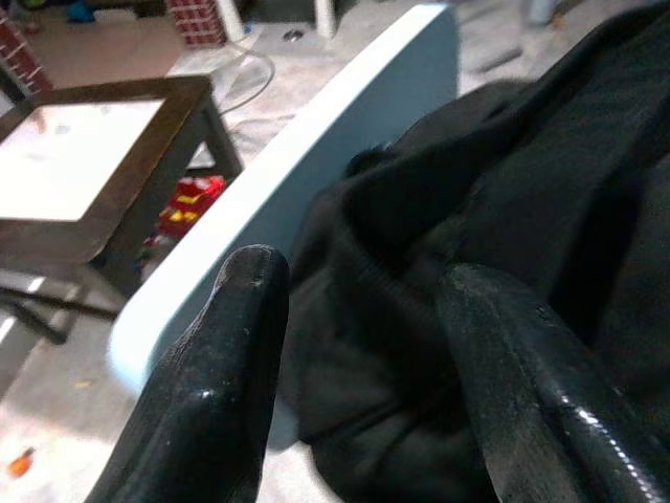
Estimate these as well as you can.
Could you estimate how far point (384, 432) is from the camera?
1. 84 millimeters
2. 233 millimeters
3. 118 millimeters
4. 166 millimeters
4
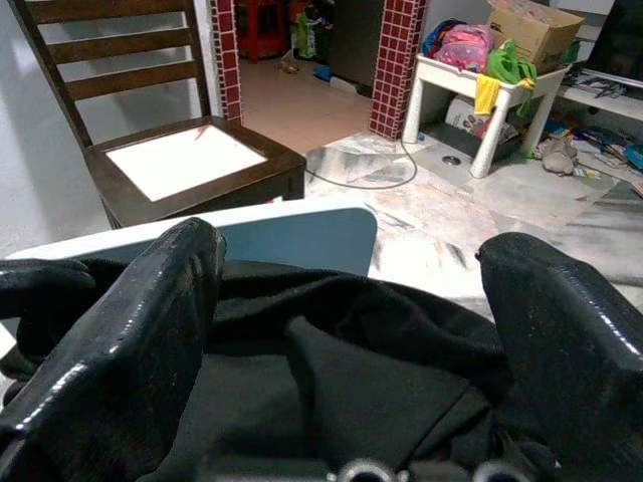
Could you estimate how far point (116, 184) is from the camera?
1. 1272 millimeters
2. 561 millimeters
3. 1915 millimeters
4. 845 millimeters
4
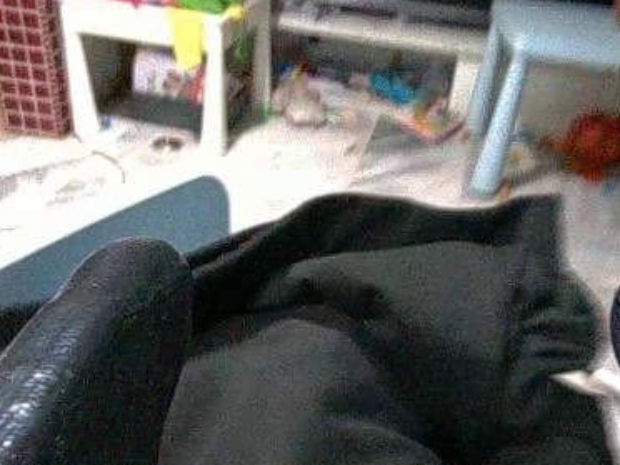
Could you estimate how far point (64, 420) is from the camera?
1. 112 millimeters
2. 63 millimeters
2
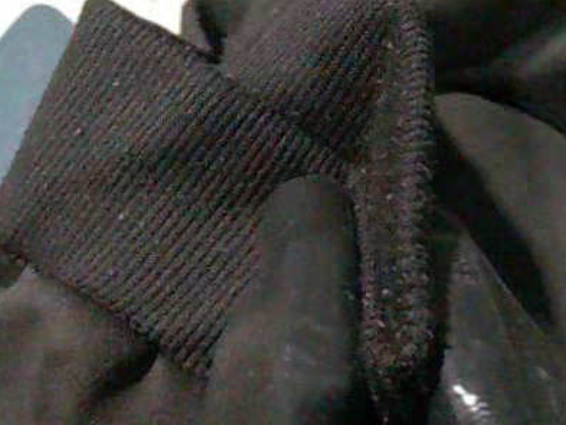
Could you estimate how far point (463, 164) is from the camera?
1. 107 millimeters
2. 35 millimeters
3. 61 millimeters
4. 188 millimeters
1
